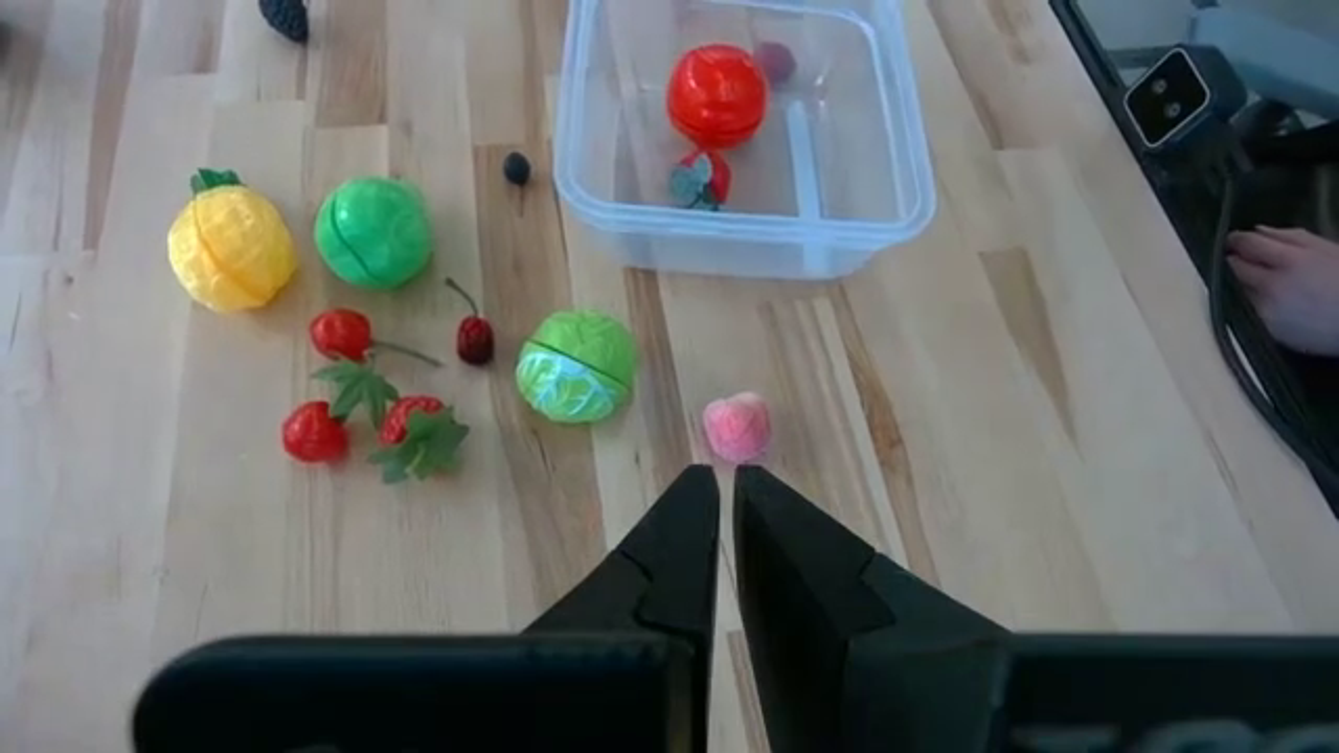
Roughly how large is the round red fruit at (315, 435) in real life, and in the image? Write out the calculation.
Actual size ≈ 2.6 cm
Opposite edges: (315, 402), (315, 463)
Size in the image = 463 - 402 = 61 px
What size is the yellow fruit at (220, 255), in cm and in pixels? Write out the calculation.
Actual size ≈ 5.2 cm
Opposite edges: (191, 293), (264, 199)
Size in the image = √((264 - 191)² + (293 - 199)²) = 119 px
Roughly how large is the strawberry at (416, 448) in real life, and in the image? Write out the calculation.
Actual size ≈ 3.6 cm
Opposite edges: (404, 480), (436, 401)
Size in the image = √((436 - 404)² + (480 - 401)²) = 85 px
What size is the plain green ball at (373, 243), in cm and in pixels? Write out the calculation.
Actual size ≈ 4.9 cm
Opposite edges: (373, 178), (373, 287)
Size in the image = 287 - 178 = 109 px
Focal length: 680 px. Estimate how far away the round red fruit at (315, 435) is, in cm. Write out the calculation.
Depth = focal length × actual size / size in the image = 680 × 2.6 / 61 = 29.0 cm
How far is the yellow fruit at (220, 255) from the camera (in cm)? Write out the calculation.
Depth = focal length × actual size / size in the image = 680 × 5.2 / 119 = 29.7 cm
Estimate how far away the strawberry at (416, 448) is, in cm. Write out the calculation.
Depth = focal length × actual size / size in the image = 680 × 3.6 / 85 = 28.8 cm
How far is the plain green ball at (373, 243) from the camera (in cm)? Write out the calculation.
Depth = focal length × actual size / size in the image = 680 × 4.9 / 109 = 30.6 cm
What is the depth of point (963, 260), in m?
0.378
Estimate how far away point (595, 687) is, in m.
0.035
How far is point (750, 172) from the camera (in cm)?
38.4
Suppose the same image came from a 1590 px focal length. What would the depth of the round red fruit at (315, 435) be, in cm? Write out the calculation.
Depth = focal length × actual size / size in the image = 1590 × 2.6 / 61 = 67.8 cm
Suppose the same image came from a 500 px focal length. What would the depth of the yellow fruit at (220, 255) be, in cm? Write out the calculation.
Depth = focal length × actual size / size in the image = 500 × 5.2 / 119 = 21.8 cm
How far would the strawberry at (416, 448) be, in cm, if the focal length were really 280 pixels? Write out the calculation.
Depth = focal length × actual size / size in the image = 280 × 3.6 / 85 = 11.9 cm
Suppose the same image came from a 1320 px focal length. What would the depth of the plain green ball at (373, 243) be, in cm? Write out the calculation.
Depth = focal length × actual size / size in the image = 1320 × 4.9 / 109 = 59.3 cm
